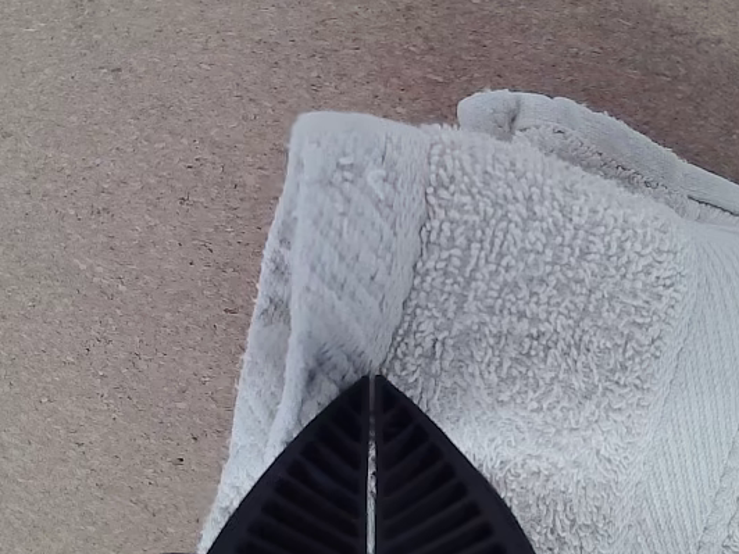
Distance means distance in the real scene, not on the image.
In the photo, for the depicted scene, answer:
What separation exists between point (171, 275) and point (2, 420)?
62 millimetres

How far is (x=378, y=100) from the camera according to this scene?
0.18 m

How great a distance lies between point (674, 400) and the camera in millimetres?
168

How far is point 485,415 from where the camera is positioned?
16.6cm

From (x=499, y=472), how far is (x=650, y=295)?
0.05m

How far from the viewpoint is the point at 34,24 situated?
176 mm

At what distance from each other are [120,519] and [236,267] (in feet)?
0.23

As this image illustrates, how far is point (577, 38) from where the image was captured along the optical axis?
0.18 metres

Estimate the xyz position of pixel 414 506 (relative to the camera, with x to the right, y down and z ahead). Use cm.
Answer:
(0.7, 3.5, 11.4)

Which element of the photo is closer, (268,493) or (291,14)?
(268,493)

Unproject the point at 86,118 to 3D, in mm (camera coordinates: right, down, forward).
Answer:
(-71, -40, 176)

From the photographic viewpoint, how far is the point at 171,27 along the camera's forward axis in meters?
0.18

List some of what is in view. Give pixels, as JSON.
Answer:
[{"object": "towel", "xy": [553, 274]}]

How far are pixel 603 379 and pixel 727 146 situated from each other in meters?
0.07

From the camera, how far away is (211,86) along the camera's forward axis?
17.6 cm

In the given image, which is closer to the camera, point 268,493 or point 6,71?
point 268,493

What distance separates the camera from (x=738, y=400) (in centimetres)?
17.0
